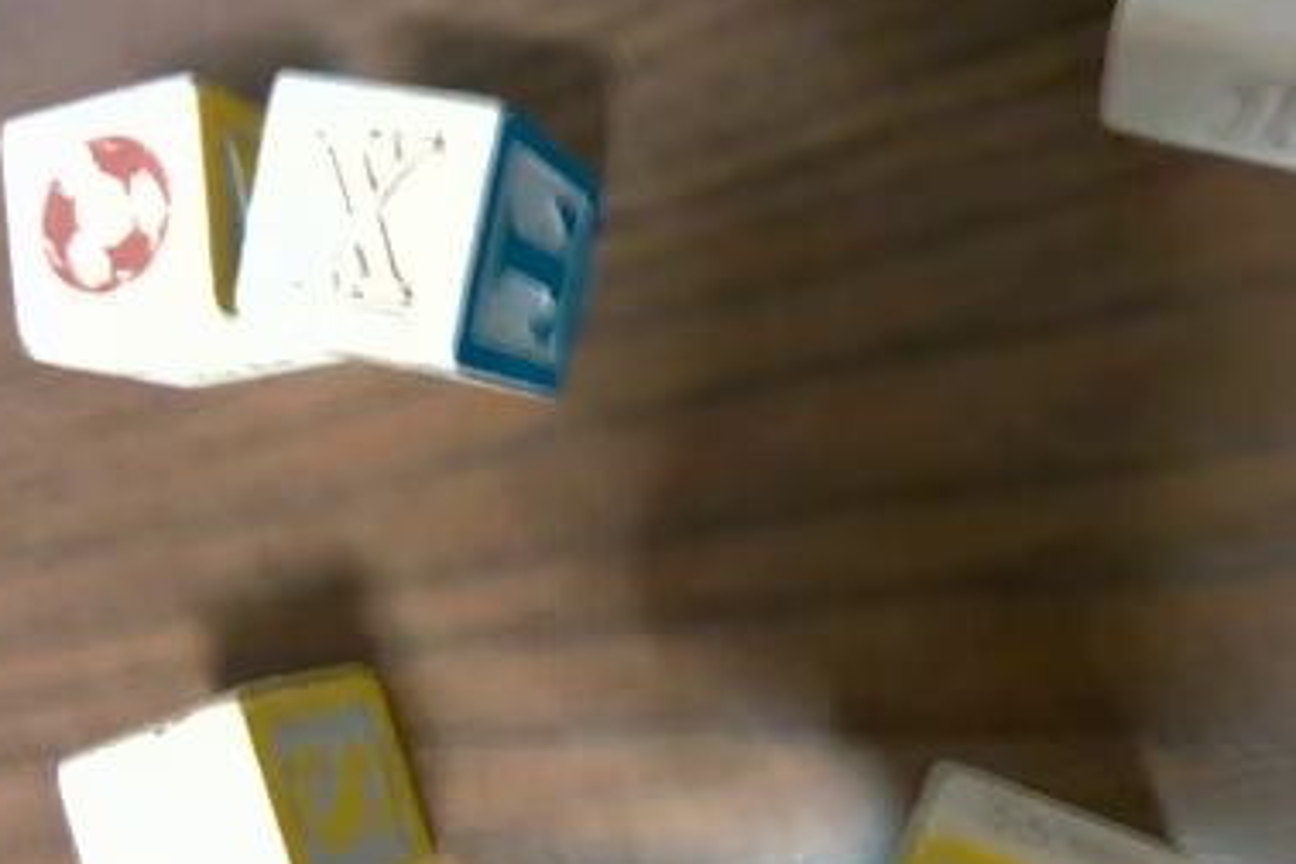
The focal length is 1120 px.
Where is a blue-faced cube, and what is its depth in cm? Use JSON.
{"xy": [426, 210], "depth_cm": 12.3}
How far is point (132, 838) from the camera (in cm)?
13.8
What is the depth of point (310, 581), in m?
0.164
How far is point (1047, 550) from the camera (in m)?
0.135
